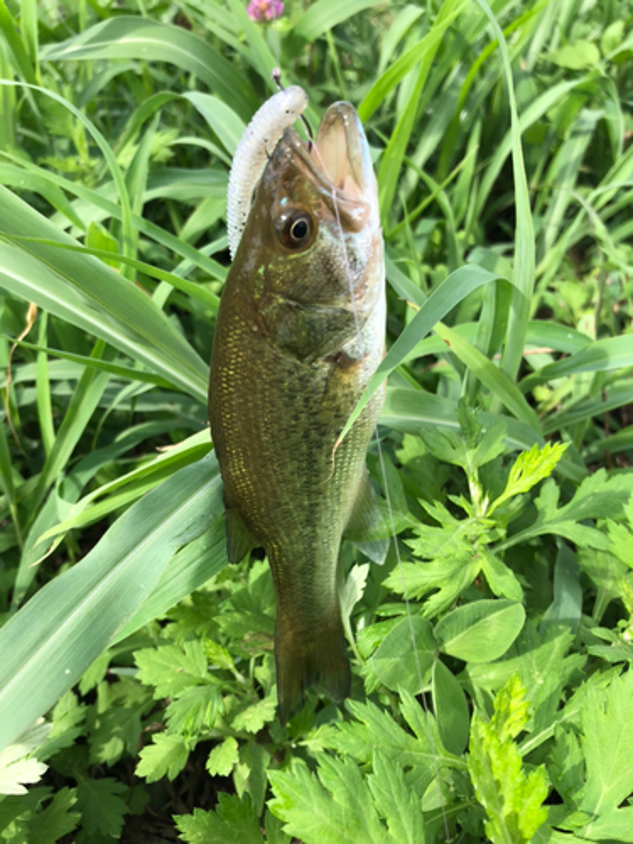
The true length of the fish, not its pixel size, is 218 mm.
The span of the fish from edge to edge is 61 mm.
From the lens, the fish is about 241 mm away.
